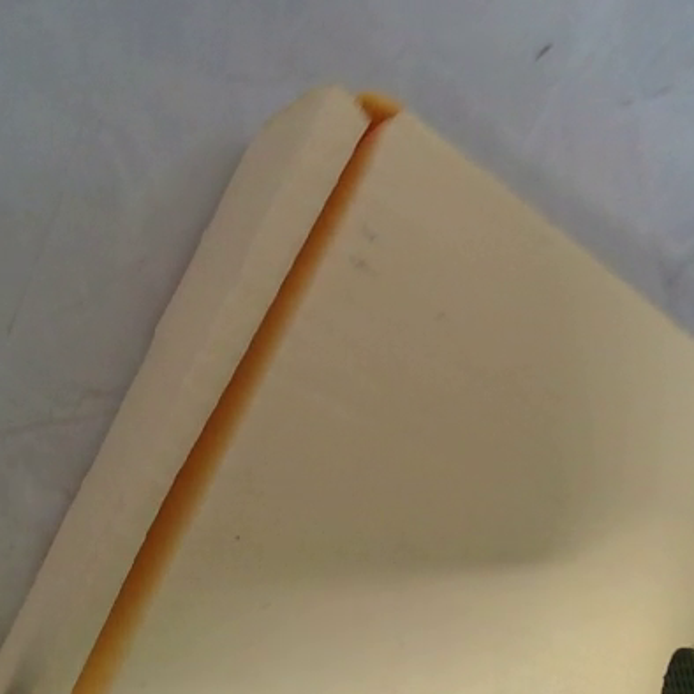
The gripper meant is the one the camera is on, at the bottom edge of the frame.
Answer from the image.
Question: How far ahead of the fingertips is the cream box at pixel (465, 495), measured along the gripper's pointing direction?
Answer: 3.9 centimeters in the pointing direction.

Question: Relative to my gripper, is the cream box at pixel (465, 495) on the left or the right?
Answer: My answer: right.

